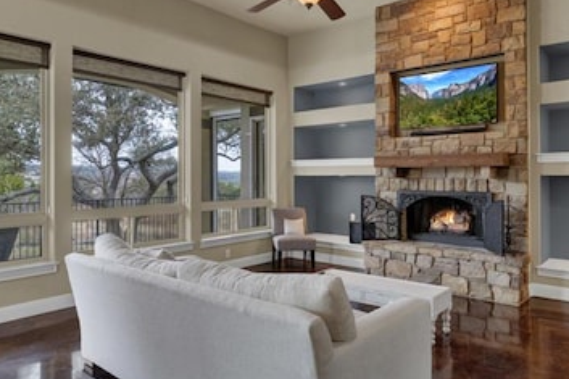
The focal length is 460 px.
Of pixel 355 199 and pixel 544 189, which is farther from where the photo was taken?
pixel 355 199

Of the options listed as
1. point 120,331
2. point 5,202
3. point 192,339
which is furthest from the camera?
point 5,202

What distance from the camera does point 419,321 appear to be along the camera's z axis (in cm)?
239

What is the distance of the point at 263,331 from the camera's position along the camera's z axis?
1921 mm

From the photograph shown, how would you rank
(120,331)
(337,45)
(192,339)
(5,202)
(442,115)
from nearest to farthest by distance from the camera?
(192,339) < (120,331) < (5,202) < (442,115) < (337,45)

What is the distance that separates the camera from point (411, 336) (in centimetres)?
233

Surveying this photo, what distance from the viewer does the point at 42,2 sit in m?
4.36

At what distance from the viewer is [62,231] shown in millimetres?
4646

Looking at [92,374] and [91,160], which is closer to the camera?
[92,374]

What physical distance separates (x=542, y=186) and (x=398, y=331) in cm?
346

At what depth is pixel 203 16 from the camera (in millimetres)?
5785

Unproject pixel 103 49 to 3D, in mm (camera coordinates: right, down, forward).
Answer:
(-1893, -1491, 4830)

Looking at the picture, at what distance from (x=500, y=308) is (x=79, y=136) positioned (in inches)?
183

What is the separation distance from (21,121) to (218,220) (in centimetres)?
268

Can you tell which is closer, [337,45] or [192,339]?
[192,339]

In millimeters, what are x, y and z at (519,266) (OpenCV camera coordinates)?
(2386, 773, 4533)

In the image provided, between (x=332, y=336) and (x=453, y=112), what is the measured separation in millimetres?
3910

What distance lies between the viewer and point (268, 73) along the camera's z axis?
22.0 feet

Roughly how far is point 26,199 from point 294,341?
372 cm

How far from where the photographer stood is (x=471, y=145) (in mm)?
4986

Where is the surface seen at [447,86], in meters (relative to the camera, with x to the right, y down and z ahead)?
(1.90, -1.21, 5.16)

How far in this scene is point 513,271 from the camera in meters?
4.55

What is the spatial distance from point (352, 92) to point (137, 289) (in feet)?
17.3
